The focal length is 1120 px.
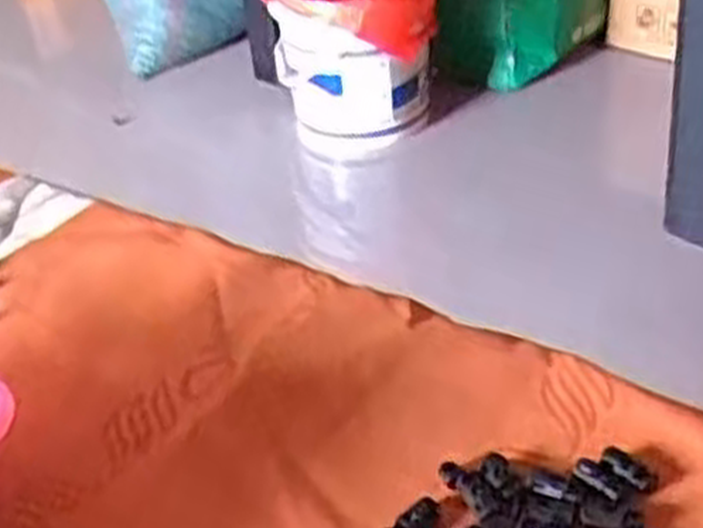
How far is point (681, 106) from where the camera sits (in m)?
1.31

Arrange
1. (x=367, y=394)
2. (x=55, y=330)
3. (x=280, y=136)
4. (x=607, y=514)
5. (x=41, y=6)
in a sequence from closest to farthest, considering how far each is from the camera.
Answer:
(x=607, y=514) → (x=367, y=394) → (x=55, y=330) → (x=280, y=136) → (x=41, y=6)

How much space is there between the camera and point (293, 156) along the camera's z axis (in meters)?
1.86

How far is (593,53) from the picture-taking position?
198.4 cm

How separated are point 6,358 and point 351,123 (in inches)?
45.91

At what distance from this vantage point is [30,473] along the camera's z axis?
0.55 m

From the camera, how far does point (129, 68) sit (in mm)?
2040

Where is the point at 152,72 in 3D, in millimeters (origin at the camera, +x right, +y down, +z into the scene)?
(-362, -346, 2013)

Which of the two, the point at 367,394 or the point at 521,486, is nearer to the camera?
the point at 521,486

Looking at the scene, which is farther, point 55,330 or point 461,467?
point 55,330

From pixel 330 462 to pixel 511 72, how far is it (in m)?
1.47

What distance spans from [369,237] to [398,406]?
1352 mm

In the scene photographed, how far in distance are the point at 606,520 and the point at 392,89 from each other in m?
1.28

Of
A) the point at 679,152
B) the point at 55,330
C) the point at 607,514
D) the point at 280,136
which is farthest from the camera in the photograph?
the point at 280,136

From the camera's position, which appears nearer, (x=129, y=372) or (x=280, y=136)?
(x=129, y=372)

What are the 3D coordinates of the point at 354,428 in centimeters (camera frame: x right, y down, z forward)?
(0.1, 8.2, 56.3)

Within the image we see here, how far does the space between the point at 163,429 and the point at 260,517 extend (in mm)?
82

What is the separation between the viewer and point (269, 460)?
0.55 meters

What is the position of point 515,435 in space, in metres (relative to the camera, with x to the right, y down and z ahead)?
(0.081, 0.085, 0.559)

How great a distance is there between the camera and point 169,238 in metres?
0.73

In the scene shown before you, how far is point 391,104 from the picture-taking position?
173.0 cm

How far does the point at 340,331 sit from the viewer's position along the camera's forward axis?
0.63 m

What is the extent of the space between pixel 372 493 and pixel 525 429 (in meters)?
0.09
